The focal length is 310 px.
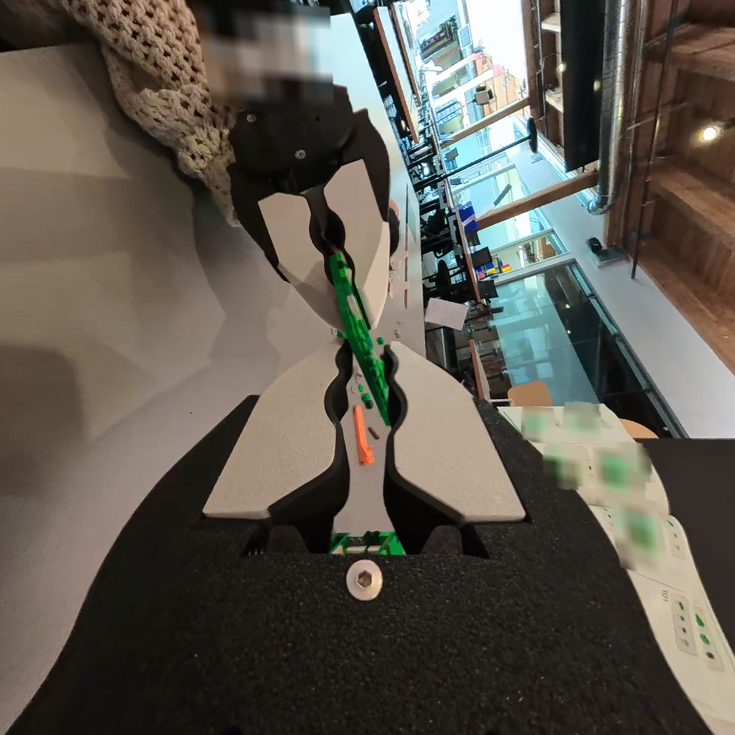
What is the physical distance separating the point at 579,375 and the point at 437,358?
1.926 metres

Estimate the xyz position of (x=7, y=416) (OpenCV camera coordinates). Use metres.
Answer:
(-0.144, 0.019, 0.123)

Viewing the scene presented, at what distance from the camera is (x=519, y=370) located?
4.732m

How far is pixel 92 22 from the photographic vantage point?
0.173 metres

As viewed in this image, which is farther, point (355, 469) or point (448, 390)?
point (355, 469)

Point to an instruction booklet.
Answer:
[644,577]

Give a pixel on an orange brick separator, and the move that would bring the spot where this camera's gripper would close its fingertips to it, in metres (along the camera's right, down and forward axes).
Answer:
(363, 437), offset (-0.006, 0.096, 0.234)

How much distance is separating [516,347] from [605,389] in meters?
1.359

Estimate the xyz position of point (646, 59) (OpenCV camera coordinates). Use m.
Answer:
(3.065, -3.384, 3.384)

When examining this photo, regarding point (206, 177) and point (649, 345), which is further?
point (649, 345)

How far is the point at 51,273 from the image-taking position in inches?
5.76

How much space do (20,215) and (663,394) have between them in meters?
4.910

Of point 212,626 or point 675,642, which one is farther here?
point 675,642

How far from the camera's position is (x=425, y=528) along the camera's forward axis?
0.070m

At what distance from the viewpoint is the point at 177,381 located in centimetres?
18.9

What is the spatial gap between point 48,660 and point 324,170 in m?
0.254

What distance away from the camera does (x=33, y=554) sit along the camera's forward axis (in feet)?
0.396

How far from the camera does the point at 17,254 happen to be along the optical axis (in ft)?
0.448

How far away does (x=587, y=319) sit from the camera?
182.79 inches
